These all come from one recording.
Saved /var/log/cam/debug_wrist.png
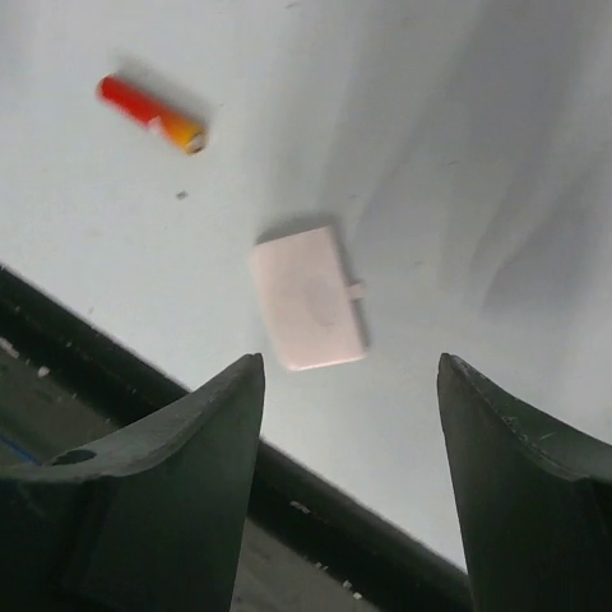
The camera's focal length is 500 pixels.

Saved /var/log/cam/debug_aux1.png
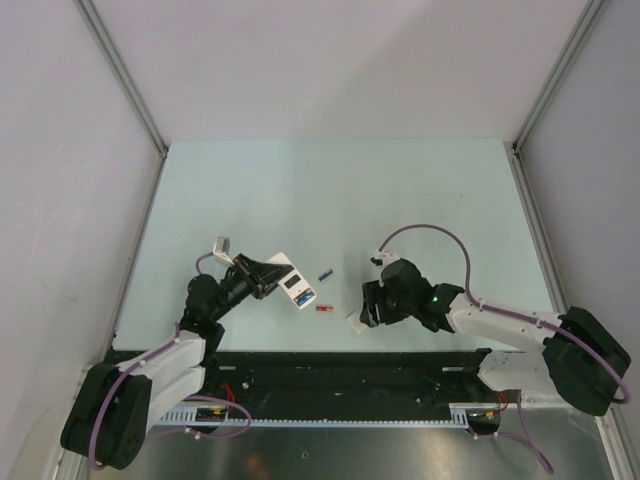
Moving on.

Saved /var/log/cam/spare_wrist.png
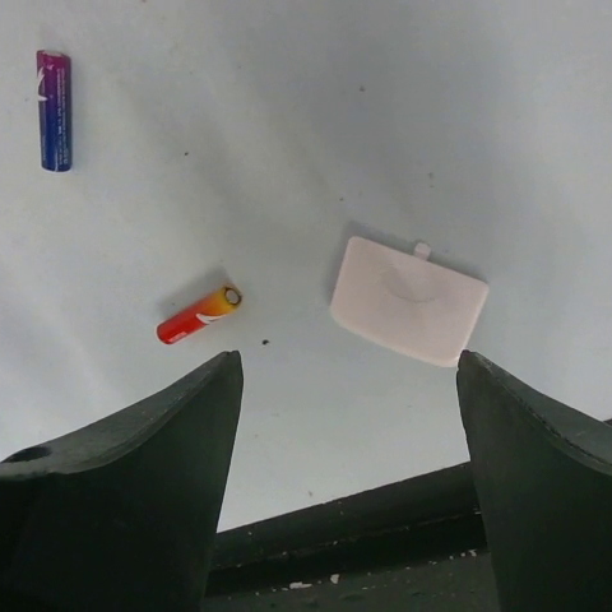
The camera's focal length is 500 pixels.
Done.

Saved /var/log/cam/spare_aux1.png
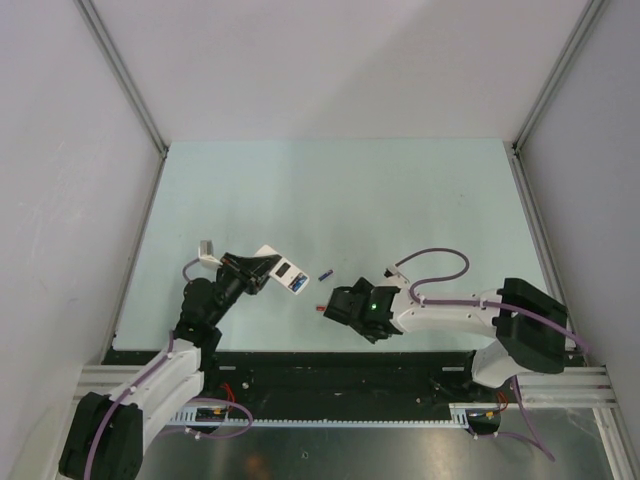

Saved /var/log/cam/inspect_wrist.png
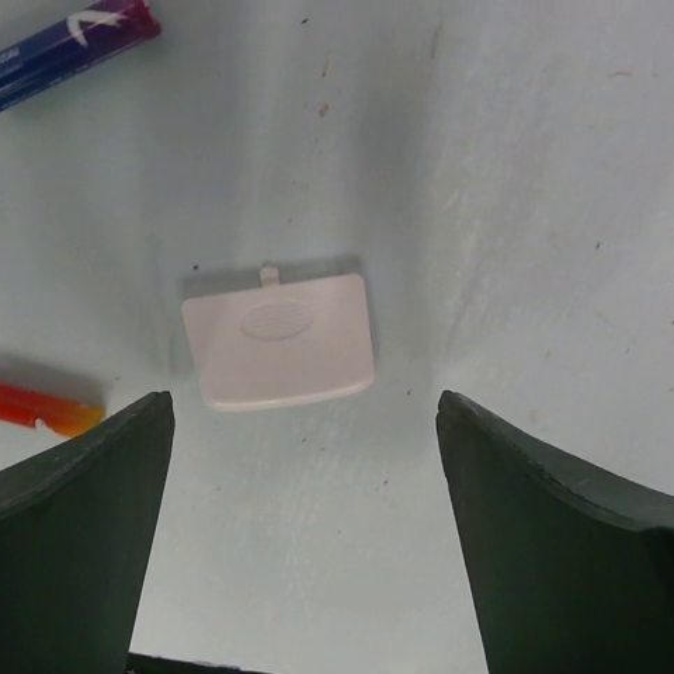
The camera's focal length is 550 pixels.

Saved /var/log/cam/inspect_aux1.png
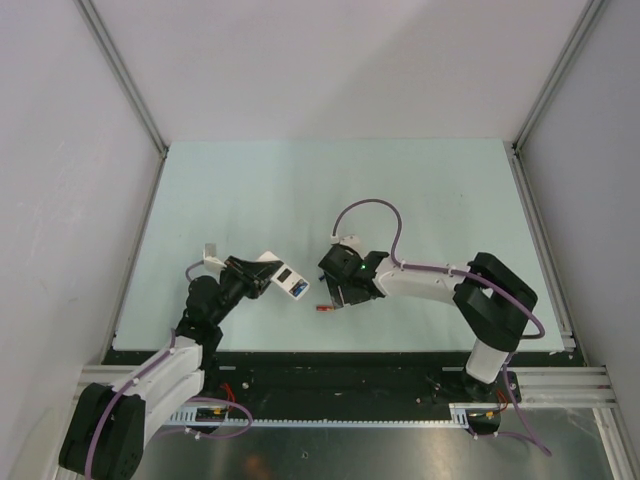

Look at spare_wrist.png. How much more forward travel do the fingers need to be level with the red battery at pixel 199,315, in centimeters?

4.2

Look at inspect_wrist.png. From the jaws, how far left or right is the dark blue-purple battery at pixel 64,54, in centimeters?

left by 5.1

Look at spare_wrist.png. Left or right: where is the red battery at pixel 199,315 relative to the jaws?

left

